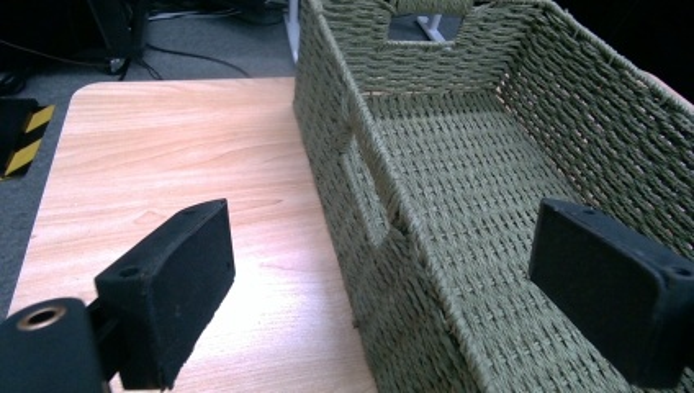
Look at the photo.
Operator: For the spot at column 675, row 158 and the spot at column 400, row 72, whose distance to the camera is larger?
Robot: the spot at column 400, row 72
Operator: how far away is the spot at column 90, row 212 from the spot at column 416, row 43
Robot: 329 mm
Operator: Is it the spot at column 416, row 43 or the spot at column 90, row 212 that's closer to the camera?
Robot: the spot at column 90, row 212
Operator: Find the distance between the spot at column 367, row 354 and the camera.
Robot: 234 mm
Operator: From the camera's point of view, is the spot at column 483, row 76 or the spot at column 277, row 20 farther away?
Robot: the spot at column 277, row 20
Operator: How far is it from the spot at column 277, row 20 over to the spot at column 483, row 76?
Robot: 1597 mm
